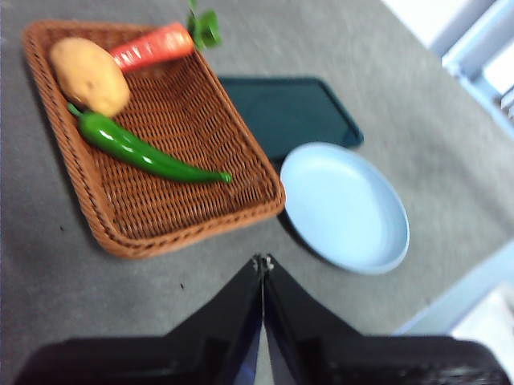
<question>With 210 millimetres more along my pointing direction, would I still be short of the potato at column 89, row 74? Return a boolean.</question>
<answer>True</answer>
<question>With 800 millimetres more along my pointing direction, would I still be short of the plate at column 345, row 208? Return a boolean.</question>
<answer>False</answer>
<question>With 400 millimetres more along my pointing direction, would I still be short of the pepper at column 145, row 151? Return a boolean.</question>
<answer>False</answer>
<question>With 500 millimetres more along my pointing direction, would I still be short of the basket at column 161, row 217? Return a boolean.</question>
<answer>False</answer>
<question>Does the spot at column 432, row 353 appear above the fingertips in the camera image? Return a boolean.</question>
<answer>False</answer>
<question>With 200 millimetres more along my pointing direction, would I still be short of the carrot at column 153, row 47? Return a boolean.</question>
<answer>True</answer>
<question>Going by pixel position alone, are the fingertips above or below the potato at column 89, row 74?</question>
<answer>Below</answer>
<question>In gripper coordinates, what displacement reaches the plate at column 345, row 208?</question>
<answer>Right 113 millimetres, down 124 millimetres, forward 345 millimetres</answer>
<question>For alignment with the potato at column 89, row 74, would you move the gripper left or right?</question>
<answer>Left</answer>
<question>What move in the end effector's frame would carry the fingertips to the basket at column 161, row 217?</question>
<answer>Left 103 millimetres, down 82 millimetres, forward 225 millimetres</answer>
